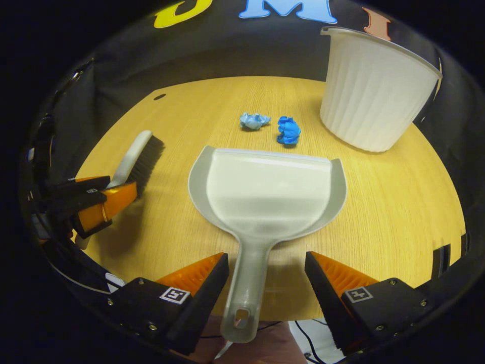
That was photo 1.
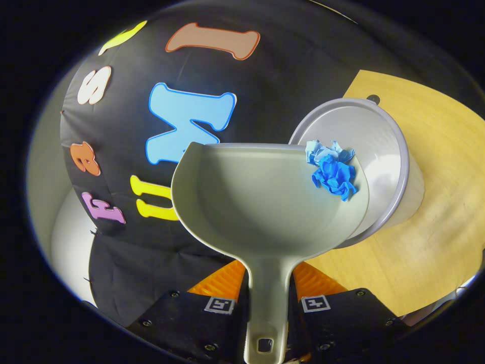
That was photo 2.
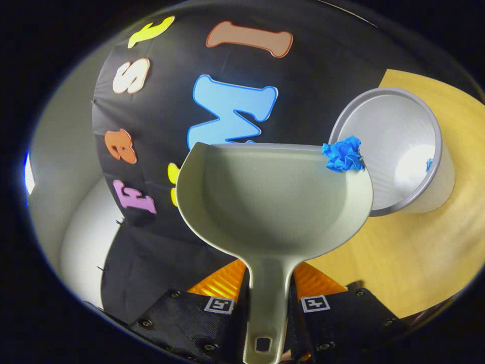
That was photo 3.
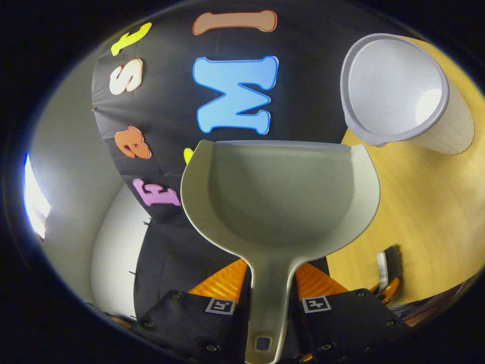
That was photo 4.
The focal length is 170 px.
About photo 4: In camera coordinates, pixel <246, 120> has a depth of 0.585 meters.
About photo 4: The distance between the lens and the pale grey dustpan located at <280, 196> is 0.159 meters.
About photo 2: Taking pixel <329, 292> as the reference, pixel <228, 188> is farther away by 0.109 meters.
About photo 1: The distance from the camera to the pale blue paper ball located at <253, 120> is 0.274 meters.
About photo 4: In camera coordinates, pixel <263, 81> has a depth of 0.463 meters.
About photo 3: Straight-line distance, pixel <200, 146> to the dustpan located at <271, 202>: 0.114 meters.
